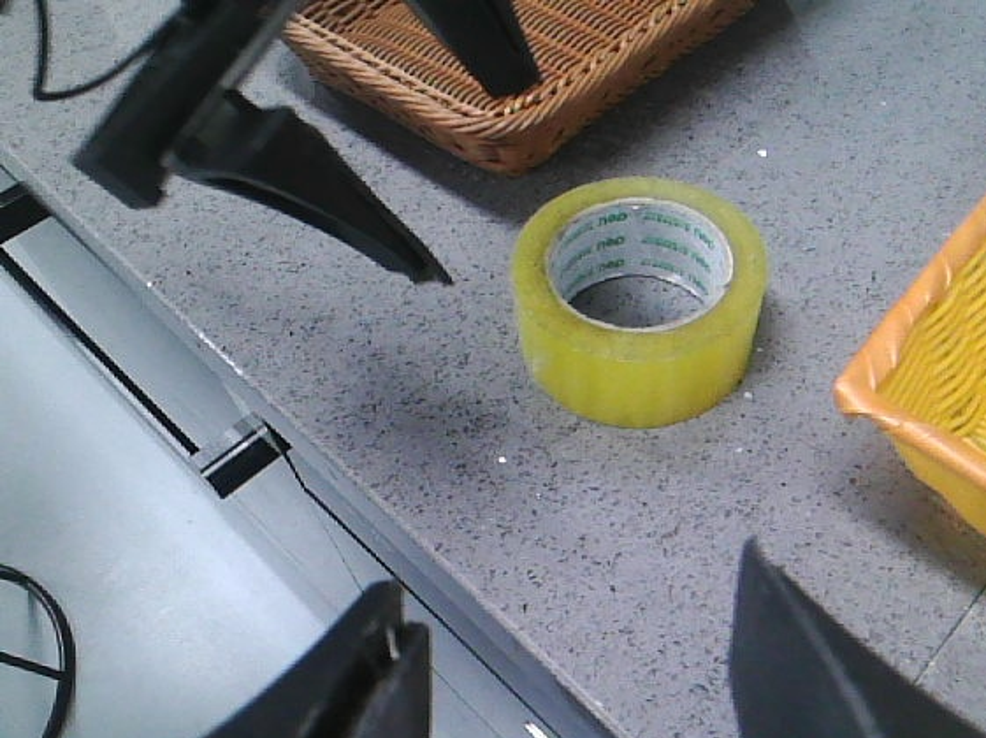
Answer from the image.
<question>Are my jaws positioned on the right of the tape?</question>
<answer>No</answer>
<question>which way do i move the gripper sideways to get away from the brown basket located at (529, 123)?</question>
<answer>Right</answer>
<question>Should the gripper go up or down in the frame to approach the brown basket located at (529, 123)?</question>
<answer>Up</answer>
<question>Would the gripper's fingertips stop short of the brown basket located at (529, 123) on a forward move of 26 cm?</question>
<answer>Yes</answer>
